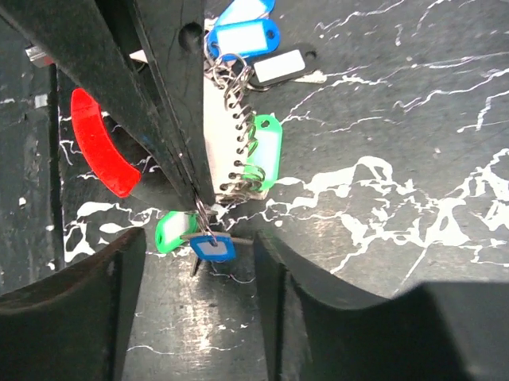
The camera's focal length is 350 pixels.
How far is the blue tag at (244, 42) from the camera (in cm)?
21.6
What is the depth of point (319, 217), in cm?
21.0
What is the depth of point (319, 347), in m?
0.062
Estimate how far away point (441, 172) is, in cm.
20.1
